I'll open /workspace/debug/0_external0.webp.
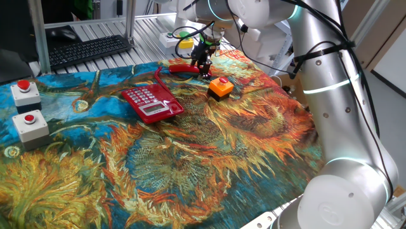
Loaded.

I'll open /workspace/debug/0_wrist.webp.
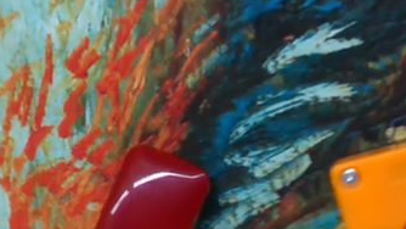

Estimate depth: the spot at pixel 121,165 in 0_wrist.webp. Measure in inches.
12.3 inches
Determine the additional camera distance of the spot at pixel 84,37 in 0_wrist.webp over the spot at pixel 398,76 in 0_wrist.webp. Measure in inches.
1.7 inches
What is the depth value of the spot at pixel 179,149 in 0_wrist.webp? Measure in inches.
11.9 inches
